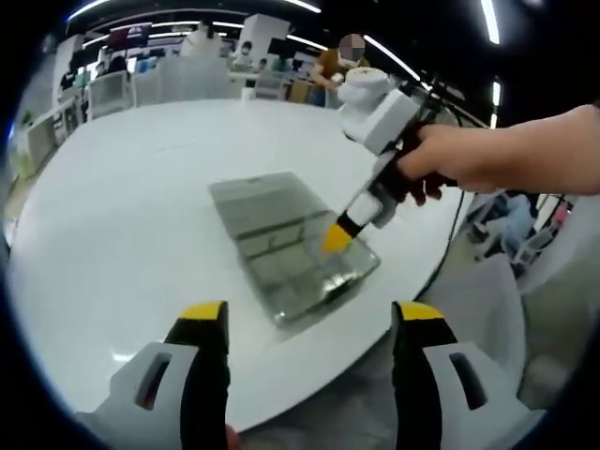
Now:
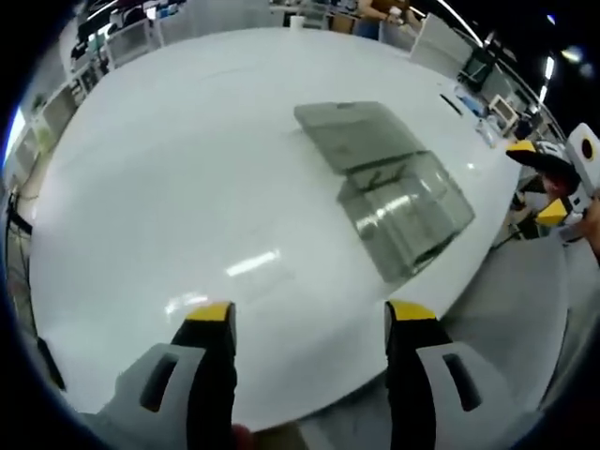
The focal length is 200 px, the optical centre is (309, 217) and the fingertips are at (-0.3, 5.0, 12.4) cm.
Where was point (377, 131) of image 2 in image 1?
[280, 199]
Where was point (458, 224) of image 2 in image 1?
[359, 273]
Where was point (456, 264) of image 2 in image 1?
[357, 313]
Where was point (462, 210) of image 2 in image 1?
[365, 259]
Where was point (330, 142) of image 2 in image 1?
[234, 213]
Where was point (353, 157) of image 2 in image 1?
[248, 226]
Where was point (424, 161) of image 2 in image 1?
[325, 220]
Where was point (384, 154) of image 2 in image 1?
[282, 219]
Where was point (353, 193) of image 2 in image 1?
[244, 258]
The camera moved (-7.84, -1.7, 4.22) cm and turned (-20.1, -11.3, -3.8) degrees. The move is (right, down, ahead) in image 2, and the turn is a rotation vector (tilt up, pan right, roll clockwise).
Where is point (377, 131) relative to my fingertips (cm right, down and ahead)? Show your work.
In image 1: (280, 199)
Lens distortion: too large to triangulate
Depth by eye ~ 26.9 cm
Right of the camera ~ 10.3 cm
Down from the camera ~ -13.0 cm
From the fingertips = (right, down, depth) - fingertips = (10.3, -13.0, 26.9) - (-0.3, 5.0, 12.4) = (10.6, -18.0, 14.5) cm
Between the fingers? no
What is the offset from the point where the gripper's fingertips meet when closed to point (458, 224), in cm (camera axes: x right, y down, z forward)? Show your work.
In image 1: (359, 273)
Lens distortion: too large to triangulate
Depth by eye ~ 21.9 cm
Right of the camera ~ 20.7 cm
Down from the camera ~ 0.9 cm
From the fingertips = (right, down, depth) - fingertips = (20.7, 0.9, 21.9) - (-0.3, 5.0, 12.4) = (21.0, -4.1, 9.5) cm
Between the fingers? no
